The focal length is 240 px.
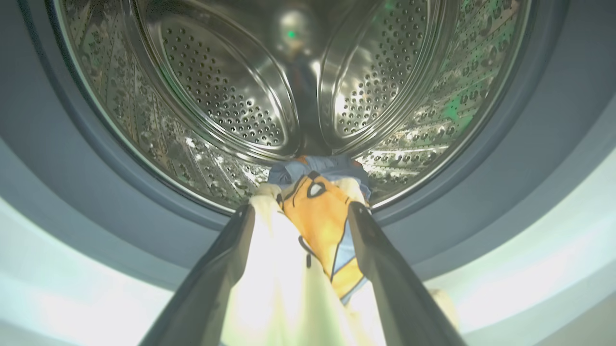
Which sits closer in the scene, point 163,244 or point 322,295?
point 322,295

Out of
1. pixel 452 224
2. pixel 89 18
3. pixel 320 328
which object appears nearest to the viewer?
pixel 320 328

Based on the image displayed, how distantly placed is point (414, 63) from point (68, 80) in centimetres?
49.0

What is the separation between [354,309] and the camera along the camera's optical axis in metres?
0.143

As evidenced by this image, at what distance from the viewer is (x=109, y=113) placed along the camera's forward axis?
0.180m

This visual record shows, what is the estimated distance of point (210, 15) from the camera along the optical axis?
0.377 m

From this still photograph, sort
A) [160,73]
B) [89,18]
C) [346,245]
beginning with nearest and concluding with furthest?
[346,245] → [89,18] → [160,73]

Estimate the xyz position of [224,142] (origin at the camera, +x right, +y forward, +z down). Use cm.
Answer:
(-17.2, 50.9, -5.3)

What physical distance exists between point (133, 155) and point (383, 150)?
0.413 metres

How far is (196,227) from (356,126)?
15.69 inches

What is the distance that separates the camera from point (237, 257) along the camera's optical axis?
0.081 metres

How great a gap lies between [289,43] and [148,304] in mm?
396

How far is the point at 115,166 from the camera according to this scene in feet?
0.560

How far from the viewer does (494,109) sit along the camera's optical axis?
18.8 cm

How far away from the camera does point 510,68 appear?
0.172 meters

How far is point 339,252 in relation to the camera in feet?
0.491

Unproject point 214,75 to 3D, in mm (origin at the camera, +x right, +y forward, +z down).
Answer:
(-170, 445, -174)

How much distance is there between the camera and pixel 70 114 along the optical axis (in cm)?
14.3

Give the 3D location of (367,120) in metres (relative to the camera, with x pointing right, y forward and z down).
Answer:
(0.133, 0.508, -0.101)

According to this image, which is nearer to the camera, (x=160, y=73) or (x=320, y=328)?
(x=320, y=328)

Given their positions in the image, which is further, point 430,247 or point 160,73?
point 160,73

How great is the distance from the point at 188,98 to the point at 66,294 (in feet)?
1.254

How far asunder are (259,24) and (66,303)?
411 mm
